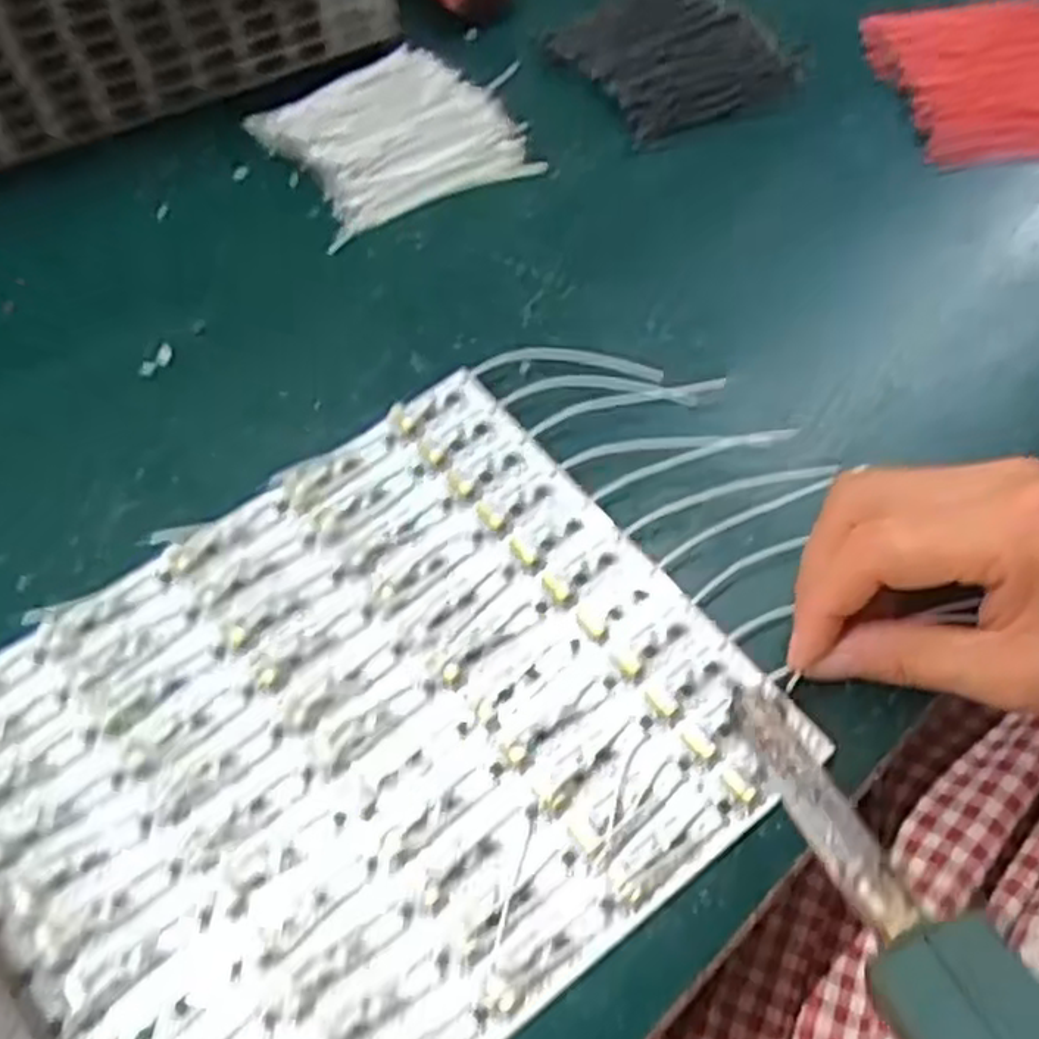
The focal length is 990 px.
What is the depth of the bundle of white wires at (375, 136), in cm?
44.8
